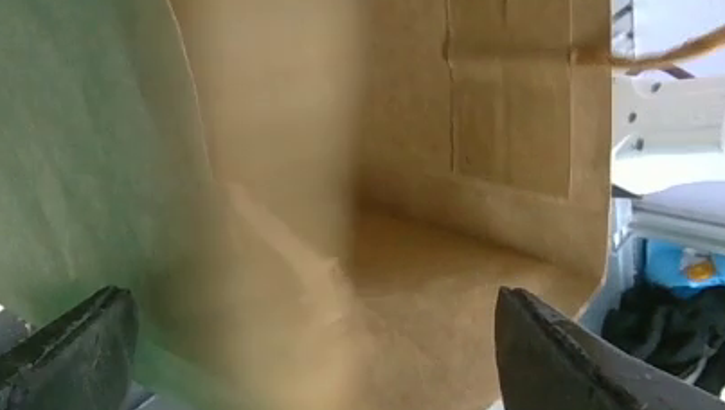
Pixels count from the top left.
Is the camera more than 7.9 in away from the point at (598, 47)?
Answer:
yes
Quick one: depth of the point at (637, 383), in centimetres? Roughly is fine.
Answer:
10 cm
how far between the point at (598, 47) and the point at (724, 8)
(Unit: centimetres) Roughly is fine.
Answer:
61 cm
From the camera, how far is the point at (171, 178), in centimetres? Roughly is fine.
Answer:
14 cm
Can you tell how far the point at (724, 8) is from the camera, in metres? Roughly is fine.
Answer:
0.78 m
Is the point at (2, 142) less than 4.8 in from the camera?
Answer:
no
